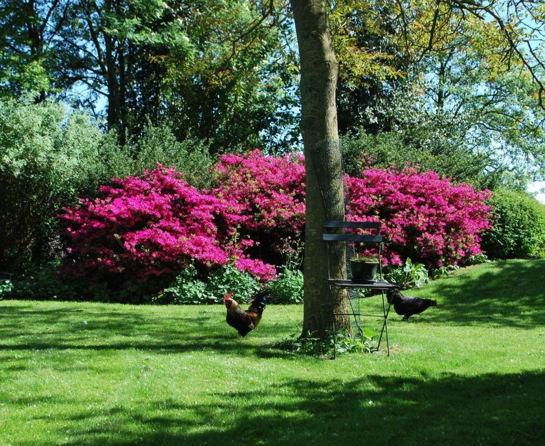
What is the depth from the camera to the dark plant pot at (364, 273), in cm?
615.6
